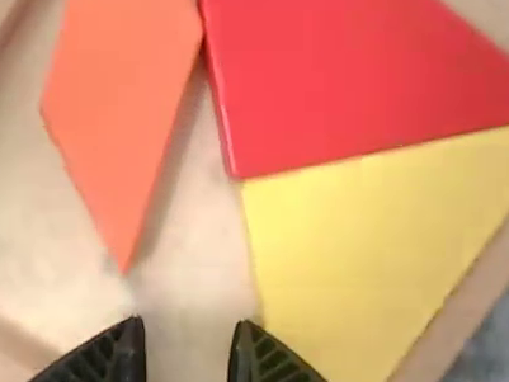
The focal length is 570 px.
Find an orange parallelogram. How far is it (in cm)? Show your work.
Location: (118, 83)
Edges: (46, 81), (175, 115)
Span in pixels = √((175 - 46)² + (115 - 81)²) = 133 px
Real span ≈ 2.6 cm
Distance = focal length · real span / span in pixels = 570 · 2.6 / 133 = 11.1 cm
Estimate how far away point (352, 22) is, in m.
0.111
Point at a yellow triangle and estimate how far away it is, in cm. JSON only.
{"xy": [382, 235], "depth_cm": 11.8}
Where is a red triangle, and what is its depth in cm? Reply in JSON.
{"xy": [344, 45], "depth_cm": 11.1}
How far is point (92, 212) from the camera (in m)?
0.115
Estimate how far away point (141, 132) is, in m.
0.112
